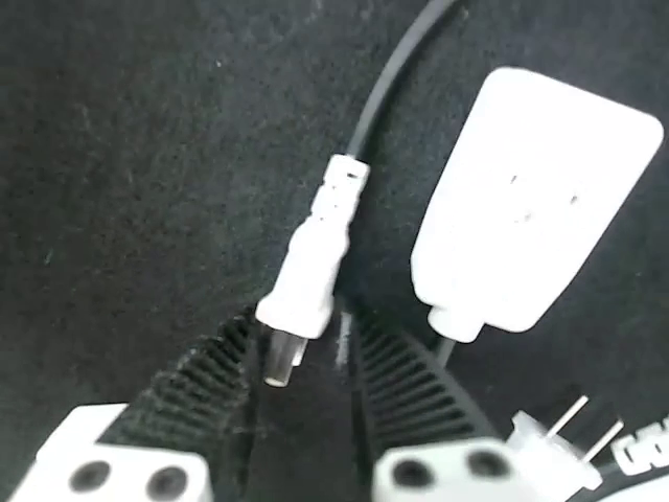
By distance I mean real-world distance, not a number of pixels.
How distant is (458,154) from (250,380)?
0.06m

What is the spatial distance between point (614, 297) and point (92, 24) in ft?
0.44

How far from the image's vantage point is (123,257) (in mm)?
121

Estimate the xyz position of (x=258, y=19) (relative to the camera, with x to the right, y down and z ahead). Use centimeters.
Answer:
(-1.4, -4.7, 9.9)

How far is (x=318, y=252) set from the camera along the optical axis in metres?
0.10

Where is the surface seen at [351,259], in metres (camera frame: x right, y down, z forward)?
(0.006, 0.004, 0.117)

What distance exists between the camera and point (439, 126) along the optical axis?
0.10m

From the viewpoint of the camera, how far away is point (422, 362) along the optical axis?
9.9 centimetres

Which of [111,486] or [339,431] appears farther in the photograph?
[339,431]

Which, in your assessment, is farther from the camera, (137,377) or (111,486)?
(137,377)

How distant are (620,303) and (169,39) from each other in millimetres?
121

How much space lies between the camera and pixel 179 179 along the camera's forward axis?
113 millimetres

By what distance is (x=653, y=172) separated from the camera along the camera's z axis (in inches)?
4.13

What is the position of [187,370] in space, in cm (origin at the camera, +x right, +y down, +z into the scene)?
(-2.9, 2.6, 9.8)

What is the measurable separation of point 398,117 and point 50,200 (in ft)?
0.28

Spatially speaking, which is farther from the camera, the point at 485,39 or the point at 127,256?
the point at 127,256

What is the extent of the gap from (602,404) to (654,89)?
0.08 metres

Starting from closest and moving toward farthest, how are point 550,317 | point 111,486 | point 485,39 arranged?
point 111,486 → point 485,39 → point 550,317

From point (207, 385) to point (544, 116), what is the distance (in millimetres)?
81

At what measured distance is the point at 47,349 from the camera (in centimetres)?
13.3

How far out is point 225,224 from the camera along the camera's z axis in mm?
116

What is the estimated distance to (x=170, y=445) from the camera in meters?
0.08

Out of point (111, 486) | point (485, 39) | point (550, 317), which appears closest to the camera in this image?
point (111, 486)
